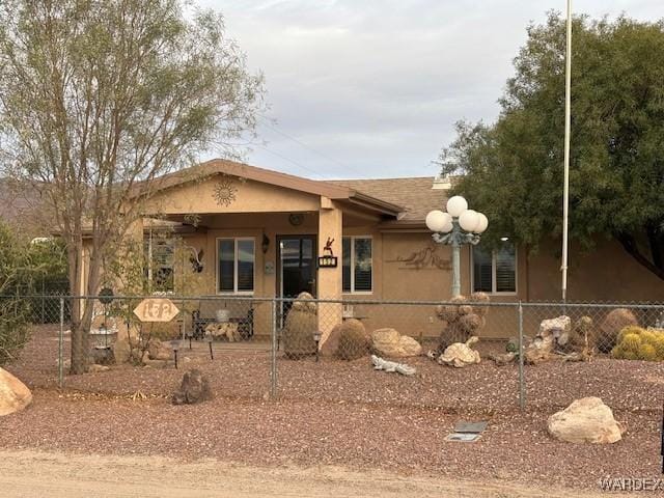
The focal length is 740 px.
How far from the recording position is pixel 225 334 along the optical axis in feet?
51.8

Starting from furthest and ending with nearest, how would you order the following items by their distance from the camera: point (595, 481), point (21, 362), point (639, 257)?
1. point (639, 257)
2. point (21, 362)
3. point (595, 481)

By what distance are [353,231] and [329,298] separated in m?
3.74

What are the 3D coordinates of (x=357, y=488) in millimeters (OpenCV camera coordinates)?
(194, 1825, 5664)

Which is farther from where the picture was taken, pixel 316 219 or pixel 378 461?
pixel 316 219

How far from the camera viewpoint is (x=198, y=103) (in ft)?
33.0

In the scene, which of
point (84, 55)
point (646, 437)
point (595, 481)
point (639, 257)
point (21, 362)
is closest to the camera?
point (595, 481)

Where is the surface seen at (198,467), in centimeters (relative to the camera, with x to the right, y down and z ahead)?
(-113, 185, 629)

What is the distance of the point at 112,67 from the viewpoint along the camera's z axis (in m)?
9.45

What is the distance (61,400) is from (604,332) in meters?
8.52

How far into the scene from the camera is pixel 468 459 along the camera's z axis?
6.37 m

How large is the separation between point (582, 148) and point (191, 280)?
7.04m

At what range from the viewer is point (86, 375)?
1041 centimetres

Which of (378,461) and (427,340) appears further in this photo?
(427,340)

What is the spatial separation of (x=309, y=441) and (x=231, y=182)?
7689 millimetres

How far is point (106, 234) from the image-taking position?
10297 mm

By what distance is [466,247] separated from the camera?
54.5 feet

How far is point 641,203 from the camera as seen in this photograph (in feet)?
40.7

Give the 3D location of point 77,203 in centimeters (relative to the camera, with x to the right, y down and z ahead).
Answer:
(-337, -60, 983)

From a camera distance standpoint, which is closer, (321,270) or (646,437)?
(646,437)

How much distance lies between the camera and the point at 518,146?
13.6m

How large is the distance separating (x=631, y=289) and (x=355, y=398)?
9.25 m

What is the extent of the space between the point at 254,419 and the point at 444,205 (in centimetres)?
1036
